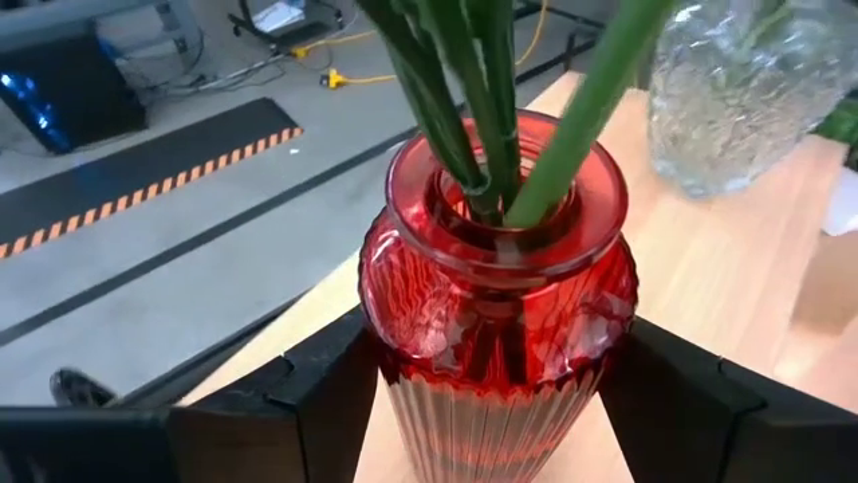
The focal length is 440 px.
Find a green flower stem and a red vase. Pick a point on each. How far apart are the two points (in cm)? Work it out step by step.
Green flower stem: pixel (558, 163), depth ≈ 6.4 cm
Red vase: pixel (499, 306), depth ≈ 7.4 cm
Difference across the image ≈ 2.4 cm
Depth difference = 7.4 - 6.4 = 1.0 cm
Distance = √(difference across the image² + depth difference²) = √(2.4² + 1.0²) = 2.6 cm
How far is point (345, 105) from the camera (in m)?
2.36
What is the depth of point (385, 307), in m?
0.08
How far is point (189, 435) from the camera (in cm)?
3.8
